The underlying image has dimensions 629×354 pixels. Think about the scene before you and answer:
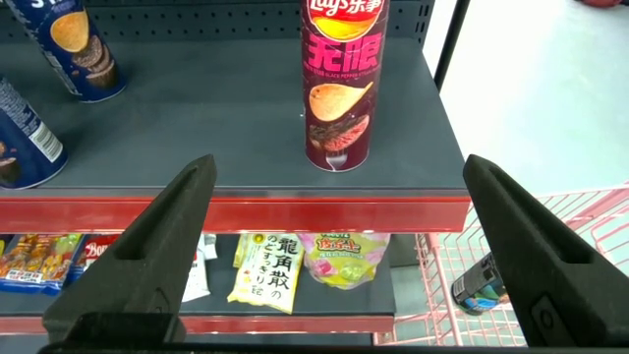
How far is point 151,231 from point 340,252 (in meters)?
0.53

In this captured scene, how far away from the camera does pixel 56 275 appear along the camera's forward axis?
2.204ft

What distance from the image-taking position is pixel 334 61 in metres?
0.22

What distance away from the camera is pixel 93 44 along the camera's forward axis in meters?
0.37

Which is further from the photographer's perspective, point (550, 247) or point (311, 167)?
point (311, 167)

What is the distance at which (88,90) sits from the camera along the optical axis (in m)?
0.39

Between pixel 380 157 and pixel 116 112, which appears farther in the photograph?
pixel 116 112

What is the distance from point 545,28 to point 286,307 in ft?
9.32

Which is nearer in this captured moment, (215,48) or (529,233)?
(529,233)

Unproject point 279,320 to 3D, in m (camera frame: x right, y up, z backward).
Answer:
(-0.069, -0.284, -0.647)

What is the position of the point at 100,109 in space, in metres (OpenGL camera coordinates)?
(-0.260, 0.083, -0.395)

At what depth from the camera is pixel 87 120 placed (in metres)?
0.38

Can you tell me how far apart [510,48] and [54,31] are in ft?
8.58

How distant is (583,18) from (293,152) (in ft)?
10.56

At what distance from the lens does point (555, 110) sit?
75.21 inches

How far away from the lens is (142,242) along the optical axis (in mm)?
84

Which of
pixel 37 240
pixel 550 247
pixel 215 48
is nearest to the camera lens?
pixel 550 247

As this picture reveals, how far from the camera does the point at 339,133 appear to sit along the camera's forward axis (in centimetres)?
27.1

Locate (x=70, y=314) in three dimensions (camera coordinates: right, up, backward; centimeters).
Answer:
(-4.8, -2.7, -6.4)

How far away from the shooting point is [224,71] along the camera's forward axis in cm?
44.7

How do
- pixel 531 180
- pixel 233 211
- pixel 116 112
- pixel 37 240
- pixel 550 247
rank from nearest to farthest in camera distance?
1. pixel 550 247
2. pixel 233 211
3. pixel 116 112
4. pixel 37 240
5. pixel 531 180

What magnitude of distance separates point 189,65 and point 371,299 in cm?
53.7

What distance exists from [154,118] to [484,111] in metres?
1.96
